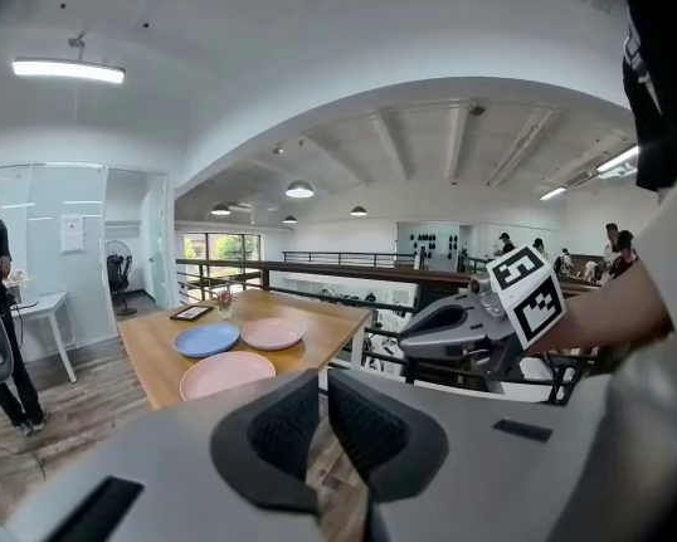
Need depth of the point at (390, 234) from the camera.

638 cm.

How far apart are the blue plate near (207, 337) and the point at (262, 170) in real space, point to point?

511 cm.

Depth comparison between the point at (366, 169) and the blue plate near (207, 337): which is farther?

The point at (366, 169).

